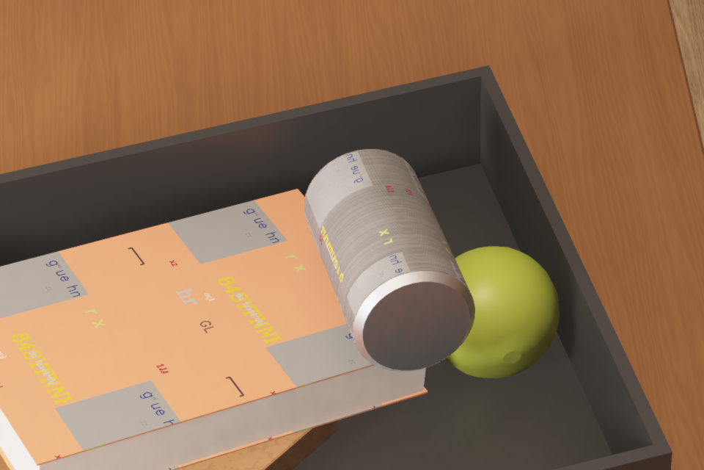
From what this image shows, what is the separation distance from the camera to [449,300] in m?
1.357

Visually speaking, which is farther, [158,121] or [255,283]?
[158,121]

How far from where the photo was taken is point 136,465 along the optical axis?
134.5 centimetres

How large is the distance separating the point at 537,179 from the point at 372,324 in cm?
15.9

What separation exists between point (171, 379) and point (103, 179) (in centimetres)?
17.0

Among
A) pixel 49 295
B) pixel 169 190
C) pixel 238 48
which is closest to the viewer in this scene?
pixel 49 295

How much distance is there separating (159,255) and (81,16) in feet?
0.918

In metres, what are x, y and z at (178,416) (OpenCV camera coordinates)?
(-0.089, 0.093, 1.343)

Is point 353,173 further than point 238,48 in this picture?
No

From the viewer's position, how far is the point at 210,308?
1.416 m

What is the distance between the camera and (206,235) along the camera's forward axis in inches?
57.81

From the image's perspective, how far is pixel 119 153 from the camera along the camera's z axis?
1483 millimetres

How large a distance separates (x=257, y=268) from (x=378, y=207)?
0.305ft

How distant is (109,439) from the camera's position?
4.349 ft

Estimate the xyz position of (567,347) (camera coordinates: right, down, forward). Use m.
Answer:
(0.121, 0.063, 1.459)

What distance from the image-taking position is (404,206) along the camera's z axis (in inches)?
54.89

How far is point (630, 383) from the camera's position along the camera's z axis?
53.35 inches

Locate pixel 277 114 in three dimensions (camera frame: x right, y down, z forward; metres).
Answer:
(-0.043, -0.069, 1.501)

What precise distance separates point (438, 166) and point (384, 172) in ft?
0.481

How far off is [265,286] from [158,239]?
0.234 feet

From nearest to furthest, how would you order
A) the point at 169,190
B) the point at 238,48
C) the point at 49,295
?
the point at 49,295, the point at 169,190, the point at 238,48

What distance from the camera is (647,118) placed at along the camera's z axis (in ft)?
5.233
